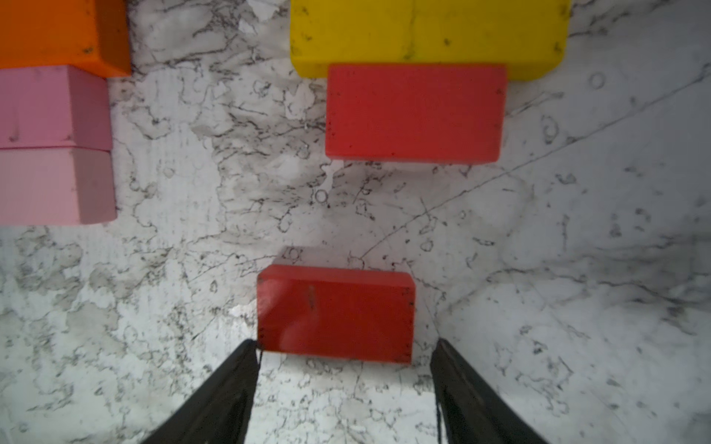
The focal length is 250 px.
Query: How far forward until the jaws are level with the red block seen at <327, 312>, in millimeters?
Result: 7 mm.
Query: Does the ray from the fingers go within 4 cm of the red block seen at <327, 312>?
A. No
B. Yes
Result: B. Yes
